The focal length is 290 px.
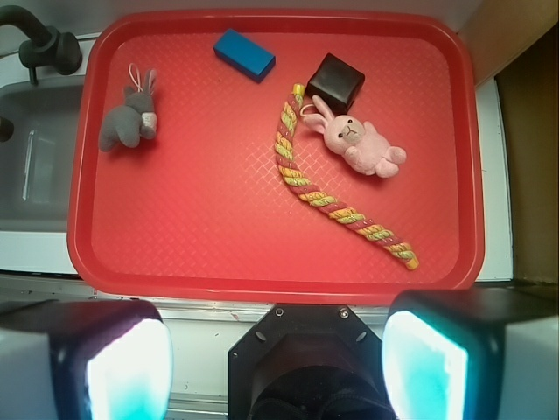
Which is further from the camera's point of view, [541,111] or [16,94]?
[16,94]

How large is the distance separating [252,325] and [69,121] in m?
0.30

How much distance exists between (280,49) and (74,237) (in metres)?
0.29

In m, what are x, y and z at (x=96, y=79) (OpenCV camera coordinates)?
(-0.182, -0.145, 0.297)

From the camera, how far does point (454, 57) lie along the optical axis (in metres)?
0.29

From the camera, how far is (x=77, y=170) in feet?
0.94

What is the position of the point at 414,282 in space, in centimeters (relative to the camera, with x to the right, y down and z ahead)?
(14.6, 6.7, 27.9)

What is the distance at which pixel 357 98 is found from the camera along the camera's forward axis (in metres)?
0.30

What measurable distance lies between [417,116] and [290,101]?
136mm

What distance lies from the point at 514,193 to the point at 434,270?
124 millimetres

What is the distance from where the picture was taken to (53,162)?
1.019 ft

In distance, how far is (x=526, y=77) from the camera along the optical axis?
0.856 ft

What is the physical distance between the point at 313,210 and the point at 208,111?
15.1 centimetres

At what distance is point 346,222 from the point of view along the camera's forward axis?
0.28 meters

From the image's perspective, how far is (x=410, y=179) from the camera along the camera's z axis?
289mm

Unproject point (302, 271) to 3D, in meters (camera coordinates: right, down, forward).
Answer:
(0.036, 0.056, 0.283)

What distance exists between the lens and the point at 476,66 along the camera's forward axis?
0.948ft

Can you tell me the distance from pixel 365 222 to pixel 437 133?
0.418 ft

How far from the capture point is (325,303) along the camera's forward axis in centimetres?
26.8
